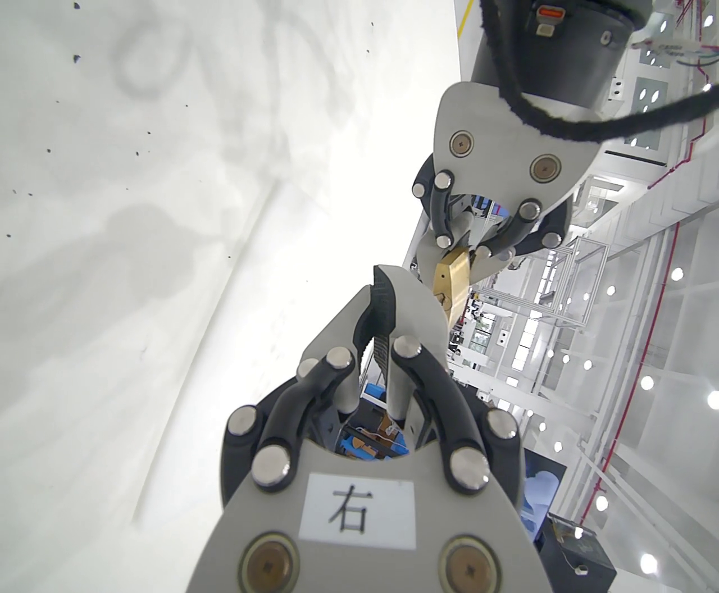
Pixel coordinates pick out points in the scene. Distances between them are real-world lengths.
Query: I'd like to know the distance between pixel (x=587, y=202) and pixel (x=130, y=59).
Result: 8.57 meters
Query: I'd like to know the distance between pixel (x=605, y=520) and pixel (x=606, y=334).
Result: 3.80 meters
Query: I'd like to know the distance between pixel (x=131, y=518) and pixel (x=148, y=79).
Result: 0.30 meters
Query: For this image, determine the depth of pixel (x=131, y=518).
Result: 0.18 meters
Query: Which of pixel (x=130, y=59) and pixel (x=394, y=442) is the camera farther from?
Result: pixel (x=394, y=442)
Query: How far does the camera sit from pixel (x=606, y=334)?
Result: 5.94 meters
